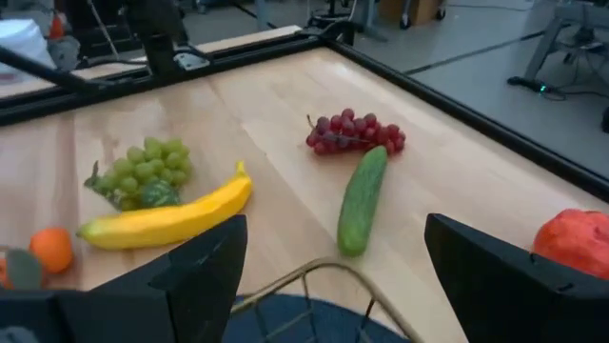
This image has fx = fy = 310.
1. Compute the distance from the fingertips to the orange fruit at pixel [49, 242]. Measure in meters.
0.312
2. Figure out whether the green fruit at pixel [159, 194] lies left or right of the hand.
left
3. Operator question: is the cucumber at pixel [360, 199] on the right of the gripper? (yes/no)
Yes
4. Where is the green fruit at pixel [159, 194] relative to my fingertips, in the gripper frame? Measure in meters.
left: 0.171, then down: 0.084, then forward: 0.208
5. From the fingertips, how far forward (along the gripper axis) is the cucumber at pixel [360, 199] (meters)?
0.195
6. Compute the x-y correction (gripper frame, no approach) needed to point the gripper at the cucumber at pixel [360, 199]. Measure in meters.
right: 0.045, then down: 0.083
